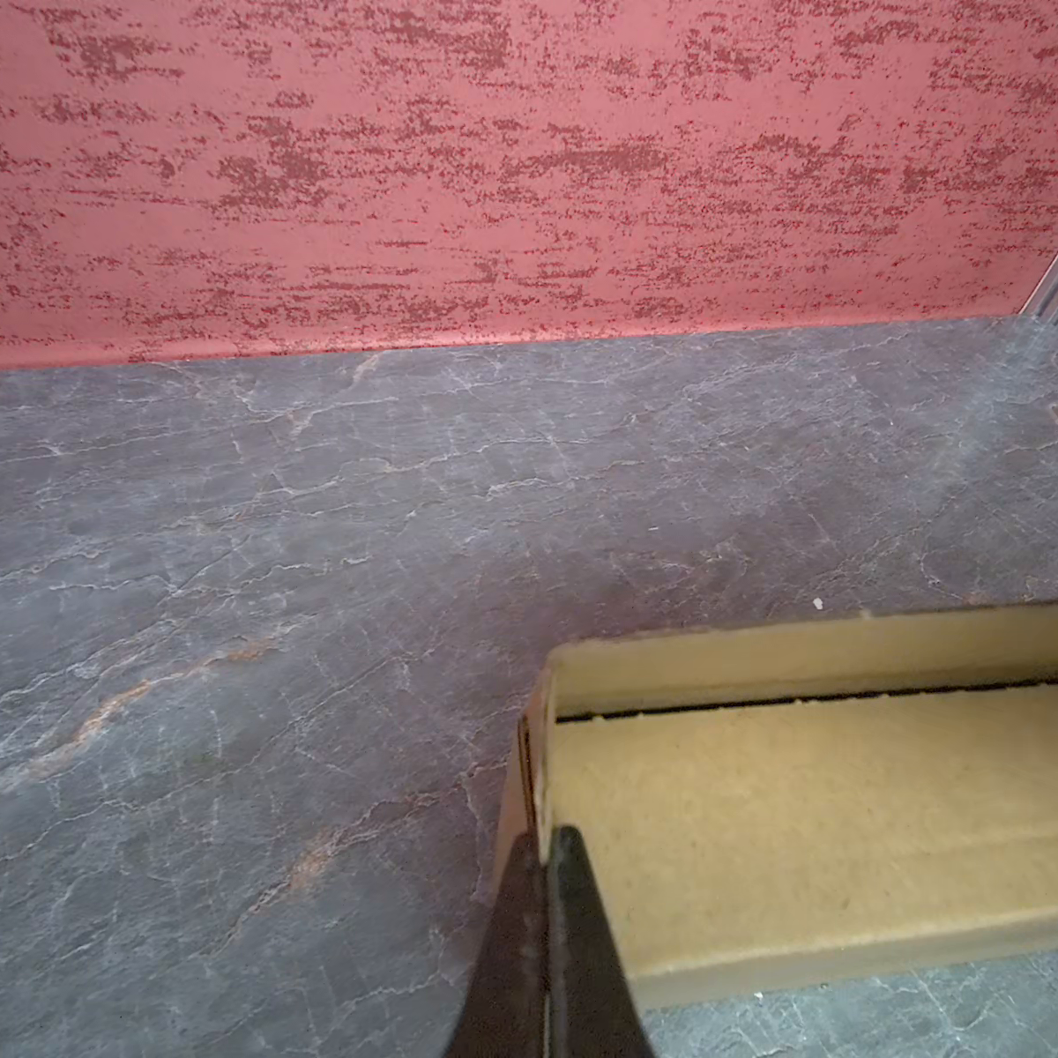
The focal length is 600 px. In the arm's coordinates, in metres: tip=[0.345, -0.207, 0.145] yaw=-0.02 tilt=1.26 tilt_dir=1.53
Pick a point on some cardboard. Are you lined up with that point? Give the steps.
Cardboard: at (873, 795)
Spot straight below the gripper: (502, 1026)
Error right in the image: about 0.062 m
Error up in the image: about 0.014 m
Image right, in the arm's axes = (cos(yaw), sin(yaw)) = (cos(-0.02), sin(-0.02)) = (1.000, -0.020)
Image up, in the arm's axes = (-sin(yaw), cos(yaw)) = (0.020, 1.000)
Move = error right * image right + error up * image up = 0.062 * (1.000, -0.020) + 0.014 * (0.020, 1.000) = (0.062, 0.013) m
New position = tip + move = (0.345, -0.207) + (0.062, 0.013) = (0.407, -0.194) m
Length of the move = sqrt(0.062^2 + 0.013^2) = 0.063 m
Lined up (within 0.02 m)? 0.063 >= 0.02, so no
